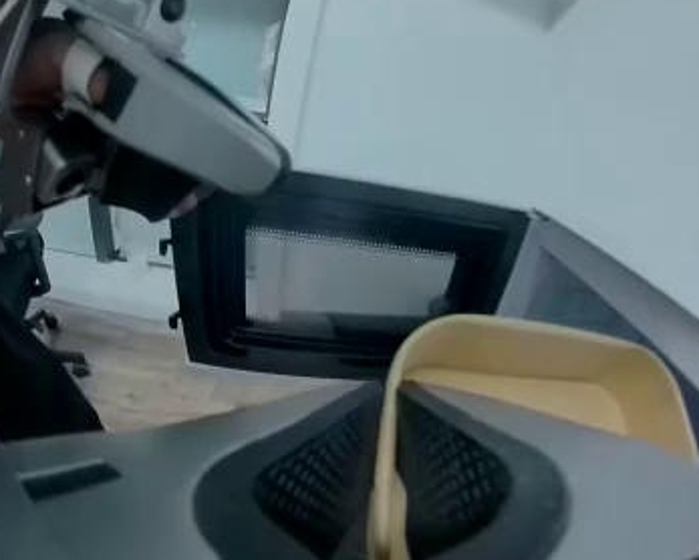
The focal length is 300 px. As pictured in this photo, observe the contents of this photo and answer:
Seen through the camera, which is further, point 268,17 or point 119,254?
point 119,254

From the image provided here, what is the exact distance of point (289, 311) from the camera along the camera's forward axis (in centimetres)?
33.9

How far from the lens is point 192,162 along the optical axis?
0.108m

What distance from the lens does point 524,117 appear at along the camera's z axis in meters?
1.003

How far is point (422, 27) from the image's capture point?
835 millimetres

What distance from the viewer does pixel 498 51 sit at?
87.1cm

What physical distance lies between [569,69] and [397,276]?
1.122 meters

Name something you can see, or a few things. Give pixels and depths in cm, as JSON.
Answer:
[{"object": "yellow container", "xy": [552, 381], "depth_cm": 14.0}]

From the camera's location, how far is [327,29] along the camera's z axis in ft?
2.739

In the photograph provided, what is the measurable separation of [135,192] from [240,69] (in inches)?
52.11

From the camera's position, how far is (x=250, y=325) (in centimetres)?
34.1

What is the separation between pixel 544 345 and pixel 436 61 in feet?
3.782

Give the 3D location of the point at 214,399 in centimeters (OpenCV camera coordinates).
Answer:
(-48.3, 43.5, 105.6)

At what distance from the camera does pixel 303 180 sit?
0.250m

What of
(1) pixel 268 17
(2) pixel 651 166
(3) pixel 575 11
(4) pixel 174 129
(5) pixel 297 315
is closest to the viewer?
(4) pixel 174 129

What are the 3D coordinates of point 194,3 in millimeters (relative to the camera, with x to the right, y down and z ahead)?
(-717, -1132, 918)

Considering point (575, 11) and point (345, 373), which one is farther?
point (575, 11)

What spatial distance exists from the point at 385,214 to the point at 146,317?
139.0 cm
